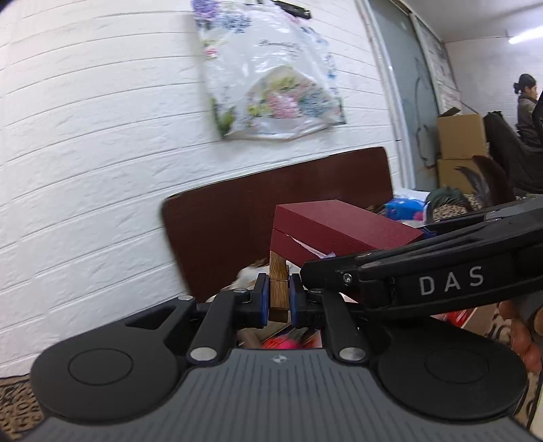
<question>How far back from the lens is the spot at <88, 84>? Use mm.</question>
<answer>About 332mm</answer>
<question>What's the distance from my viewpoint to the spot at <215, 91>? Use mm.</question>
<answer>About 499mm</answer>
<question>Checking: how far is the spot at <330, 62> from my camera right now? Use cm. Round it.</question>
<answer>About 77cm</answer>
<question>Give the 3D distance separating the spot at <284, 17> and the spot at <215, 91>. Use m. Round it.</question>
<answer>About 0.38m</answer>
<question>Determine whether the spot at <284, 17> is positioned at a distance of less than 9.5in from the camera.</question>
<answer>Nope</answer>
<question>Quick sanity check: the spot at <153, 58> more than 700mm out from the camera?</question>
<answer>Nope</answer>
